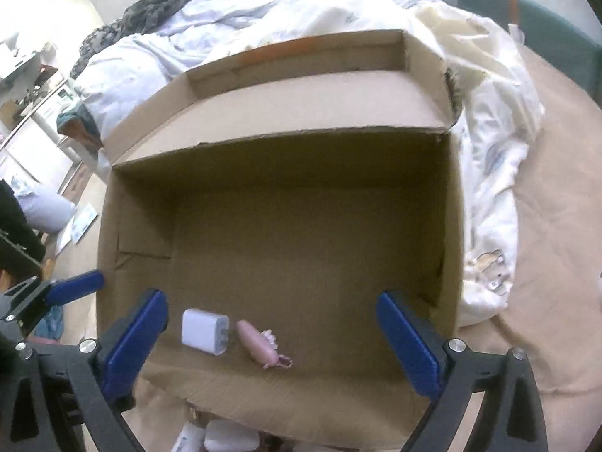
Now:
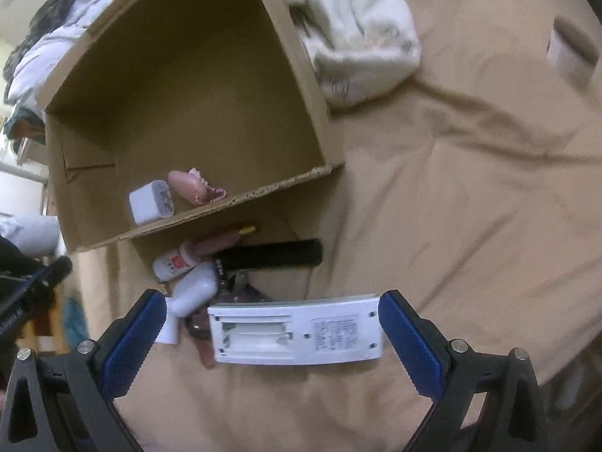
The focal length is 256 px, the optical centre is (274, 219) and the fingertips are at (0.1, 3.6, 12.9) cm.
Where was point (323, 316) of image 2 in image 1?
out of view
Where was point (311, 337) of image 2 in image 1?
out of view
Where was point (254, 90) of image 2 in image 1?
[362, 283]
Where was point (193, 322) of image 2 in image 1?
out of view
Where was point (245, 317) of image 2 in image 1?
out of view
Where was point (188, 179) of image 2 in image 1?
[261, 342]
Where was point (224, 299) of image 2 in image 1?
out of view
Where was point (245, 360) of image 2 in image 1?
out of view
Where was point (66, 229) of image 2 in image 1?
[101, 317]
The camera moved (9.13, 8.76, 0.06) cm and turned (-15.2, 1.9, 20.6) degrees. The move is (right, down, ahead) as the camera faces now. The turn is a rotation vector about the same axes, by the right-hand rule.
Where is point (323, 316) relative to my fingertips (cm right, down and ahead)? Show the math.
Same point in image 1: out of view, so can't triangulate
Depth by eye: about 15.4 cm
Right of the camera: about 3.2 cm
Down from the camera: about 6.2 cm
Offset = (right, down, depth) - fingertips = (3.2, 6.2, 15.4) - (0.1, 3.6, 12.9) = (3.1, 2.6, 2.5) cm
Between the fingers? no
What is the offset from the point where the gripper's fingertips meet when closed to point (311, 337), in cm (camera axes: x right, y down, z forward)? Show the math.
Same point in image 1: out of view, so can't triangulate
Depth by eye: about 15.5 cm
Right of the camera: about 2.5 cm
Down from the camera: about 7.8 cm
Offset = (right, down, depth) - fingertips = (2.5, 7.8, 15.5) - (0.1, 3.6, 12.9) = (2.4, 4.2, 2.6) cm
Between the fingers? no
